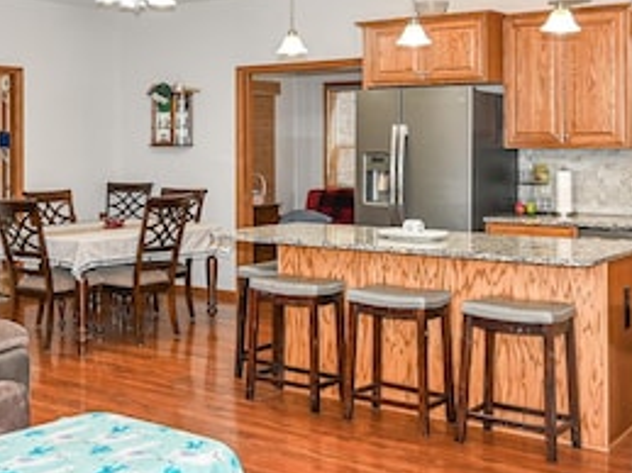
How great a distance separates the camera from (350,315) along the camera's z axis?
4932mm

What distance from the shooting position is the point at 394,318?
15.5 ft

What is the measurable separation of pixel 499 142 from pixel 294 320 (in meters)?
2.24

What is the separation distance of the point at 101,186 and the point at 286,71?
216 centimetres

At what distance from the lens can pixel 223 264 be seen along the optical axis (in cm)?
865

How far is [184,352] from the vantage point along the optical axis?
6425mm

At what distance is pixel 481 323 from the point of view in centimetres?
447

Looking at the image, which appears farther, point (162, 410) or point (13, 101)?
point (13, 101)

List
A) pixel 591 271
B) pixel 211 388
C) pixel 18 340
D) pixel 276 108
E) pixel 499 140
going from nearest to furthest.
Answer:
pixel 18 340
pixel 591 271
pixel 211 388
pixel 499 140
pixel 276 108

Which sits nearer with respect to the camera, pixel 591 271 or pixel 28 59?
pixel 591 271

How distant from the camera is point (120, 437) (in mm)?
3012

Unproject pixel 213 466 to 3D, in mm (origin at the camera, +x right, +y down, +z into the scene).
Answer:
(-306, 670, 2898)

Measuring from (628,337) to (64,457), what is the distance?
300 centimetres

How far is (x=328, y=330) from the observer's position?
5422 mm

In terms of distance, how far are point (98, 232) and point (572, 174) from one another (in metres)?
3.33

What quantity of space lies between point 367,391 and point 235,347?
1.34 metres

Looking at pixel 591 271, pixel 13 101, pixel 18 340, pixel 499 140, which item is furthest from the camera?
pixel 13 101

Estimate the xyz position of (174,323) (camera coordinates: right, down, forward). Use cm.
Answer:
(-104, 62, 706)

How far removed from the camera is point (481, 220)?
6.66m

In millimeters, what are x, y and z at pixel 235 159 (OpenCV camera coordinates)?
(-717, -680, 8502)

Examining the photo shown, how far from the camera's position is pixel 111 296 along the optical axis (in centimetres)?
744

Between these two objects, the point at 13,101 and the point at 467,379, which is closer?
the point at 467,379

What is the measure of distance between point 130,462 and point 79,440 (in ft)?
0.90
